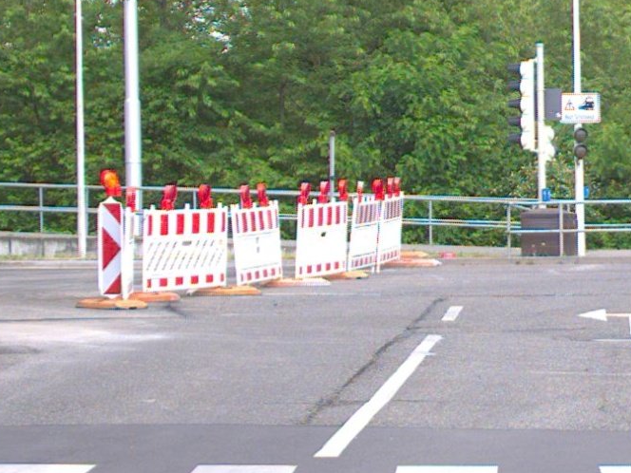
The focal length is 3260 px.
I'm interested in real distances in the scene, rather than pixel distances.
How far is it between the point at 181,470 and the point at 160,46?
4984 cm

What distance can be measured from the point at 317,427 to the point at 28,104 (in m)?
50.4

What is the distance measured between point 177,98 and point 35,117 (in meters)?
3.12

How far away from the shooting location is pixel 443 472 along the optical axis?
16.2 m

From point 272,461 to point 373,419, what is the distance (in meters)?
2.65

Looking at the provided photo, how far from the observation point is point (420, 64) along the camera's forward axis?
66.5m

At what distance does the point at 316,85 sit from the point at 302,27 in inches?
65.1

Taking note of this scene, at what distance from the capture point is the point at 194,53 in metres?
67.5

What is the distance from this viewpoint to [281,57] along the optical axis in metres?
67.7

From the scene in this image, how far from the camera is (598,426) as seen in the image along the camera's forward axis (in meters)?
19.3

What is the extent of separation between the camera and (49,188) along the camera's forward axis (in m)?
69.2

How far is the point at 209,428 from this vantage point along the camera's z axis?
61.8 ft

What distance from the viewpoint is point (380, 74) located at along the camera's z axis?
66854 mm

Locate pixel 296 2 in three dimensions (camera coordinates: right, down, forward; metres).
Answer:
(-0.40, -4.82, 67.64)

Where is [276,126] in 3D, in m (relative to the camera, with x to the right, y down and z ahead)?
(-0.85, -2.32, 69.48)

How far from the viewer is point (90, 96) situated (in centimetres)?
6861

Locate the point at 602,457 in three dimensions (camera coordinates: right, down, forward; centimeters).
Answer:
(150, 115, 1701)

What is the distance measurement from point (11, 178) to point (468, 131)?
1061 centimetres
